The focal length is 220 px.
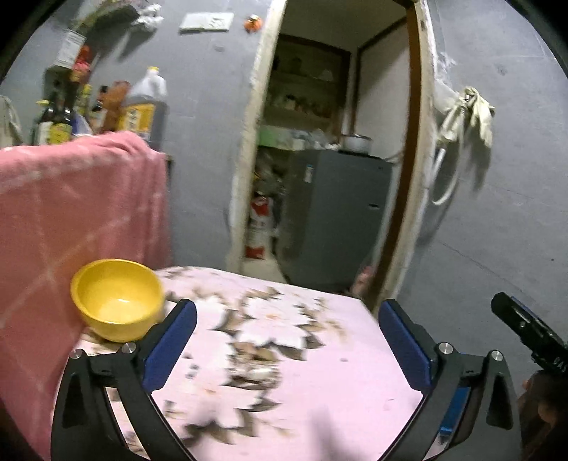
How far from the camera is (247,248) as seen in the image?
65.40 inches

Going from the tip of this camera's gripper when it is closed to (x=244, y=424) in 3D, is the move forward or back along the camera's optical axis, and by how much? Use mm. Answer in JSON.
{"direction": "forward", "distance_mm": 26}

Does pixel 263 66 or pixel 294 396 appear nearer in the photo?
pixel 294 396

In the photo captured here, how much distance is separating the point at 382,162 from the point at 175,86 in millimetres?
1103

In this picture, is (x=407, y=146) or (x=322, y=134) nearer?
(x=407, y=146)

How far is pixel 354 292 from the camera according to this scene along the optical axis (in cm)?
127.9

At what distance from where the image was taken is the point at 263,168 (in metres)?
1.615

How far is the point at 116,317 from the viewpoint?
0.237 m

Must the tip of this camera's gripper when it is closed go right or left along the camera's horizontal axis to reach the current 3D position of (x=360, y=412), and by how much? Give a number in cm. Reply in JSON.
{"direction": "right", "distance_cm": 8.4}

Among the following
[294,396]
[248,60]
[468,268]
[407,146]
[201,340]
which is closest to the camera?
[294,396]

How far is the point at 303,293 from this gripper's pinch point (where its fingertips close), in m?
0.268

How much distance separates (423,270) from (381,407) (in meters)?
0.879

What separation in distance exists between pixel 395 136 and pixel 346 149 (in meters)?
0.341

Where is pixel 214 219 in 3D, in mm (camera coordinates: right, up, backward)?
(-225, 61, -672)

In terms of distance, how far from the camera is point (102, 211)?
24.6 centimetres

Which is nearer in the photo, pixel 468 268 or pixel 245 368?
pixel 245 368

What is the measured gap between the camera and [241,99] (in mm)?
562

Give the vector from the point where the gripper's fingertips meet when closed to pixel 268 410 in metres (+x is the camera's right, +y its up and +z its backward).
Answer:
(-0.017, -0.149, -0.050)

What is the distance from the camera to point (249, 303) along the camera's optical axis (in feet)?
1.065

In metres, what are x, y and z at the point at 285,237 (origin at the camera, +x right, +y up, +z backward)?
(0.002, 0.007, -1.486)

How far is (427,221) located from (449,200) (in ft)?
0.478

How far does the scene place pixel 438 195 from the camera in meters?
0.767

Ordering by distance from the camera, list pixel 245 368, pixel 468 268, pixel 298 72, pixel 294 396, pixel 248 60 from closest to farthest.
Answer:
pixel 294 396
pixel 245 368
pixel 248 60
pixel 468 268
pixel 298 72

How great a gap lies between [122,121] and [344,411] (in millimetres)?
714

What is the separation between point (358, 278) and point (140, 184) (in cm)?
123.8

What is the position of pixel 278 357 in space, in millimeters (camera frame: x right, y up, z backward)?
(-9, -154, -253)

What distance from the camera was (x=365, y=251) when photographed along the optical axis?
4.154ft
